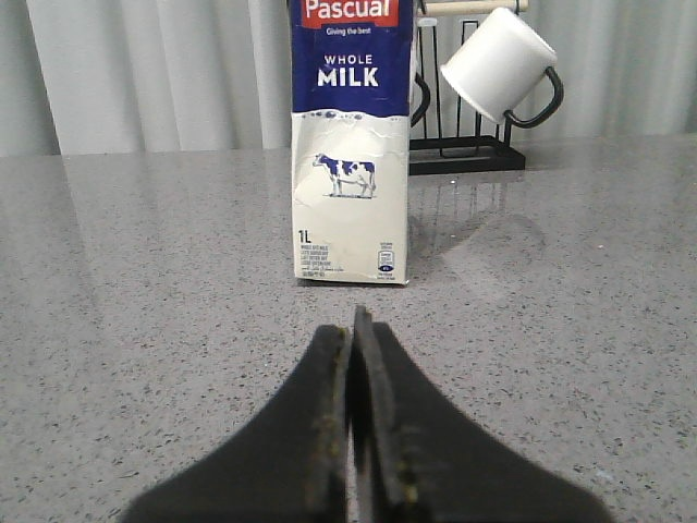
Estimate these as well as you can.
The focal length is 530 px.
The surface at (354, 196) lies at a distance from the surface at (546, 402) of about 0.16 m.
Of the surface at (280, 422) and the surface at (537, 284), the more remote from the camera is the surface at (537, 284).
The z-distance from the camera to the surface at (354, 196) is 0.33 m.
